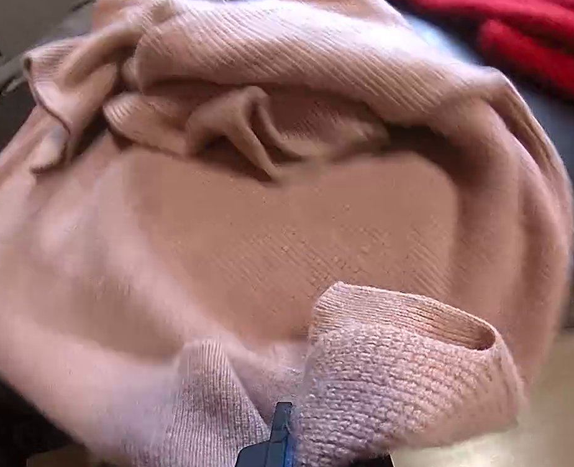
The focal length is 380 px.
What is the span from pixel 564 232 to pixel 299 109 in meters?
0.142

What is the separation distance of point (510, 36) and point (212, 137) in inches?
9.13

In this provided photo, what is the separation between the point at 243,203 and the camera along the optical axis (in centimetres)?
18.5

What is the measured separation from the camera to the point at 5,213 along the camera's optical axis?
241mm

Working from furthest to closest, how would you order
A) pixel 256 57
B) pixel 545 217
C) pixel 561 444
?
pixel 561 444
pixel 256 57
pixel 545 217

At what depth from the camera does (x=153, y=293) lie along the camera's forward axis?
0.538 ft

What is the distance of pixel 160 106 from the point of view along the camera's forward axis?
0.214 metres

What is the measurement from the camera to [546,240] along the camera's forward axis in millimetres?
142

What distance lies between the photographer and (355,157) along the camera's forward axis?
18.8 centimetres

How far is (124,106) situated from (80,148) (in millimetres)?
53

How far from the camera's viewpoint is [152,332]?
155 mm

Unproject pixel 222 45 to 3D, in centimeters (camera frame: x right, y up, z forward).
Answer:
(-3.2, 9.4, 17.2)

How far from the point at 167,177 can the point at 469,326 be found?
0.166 metres

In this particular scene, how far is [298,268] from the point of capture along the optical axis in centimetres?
16.3

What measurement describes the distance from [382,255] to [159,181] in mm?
123

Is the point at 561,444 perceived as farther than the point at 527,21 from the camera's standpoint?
Yes

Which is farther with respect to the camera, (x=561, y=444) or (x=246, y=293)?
(x=561, y=444)

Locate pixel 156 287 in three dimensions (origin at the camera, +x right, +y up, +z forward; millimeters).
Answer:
(-60, -23, 166)

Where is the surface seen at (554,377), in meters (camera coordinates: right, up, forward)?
(0.588, -0.286, 0.644)

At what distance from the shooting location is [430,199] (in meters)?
0.167

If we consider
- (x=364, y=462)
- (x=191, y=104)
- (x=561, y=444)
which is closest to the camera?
(x=364, y=462)

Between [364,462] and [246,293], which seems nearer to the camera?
[364,462]
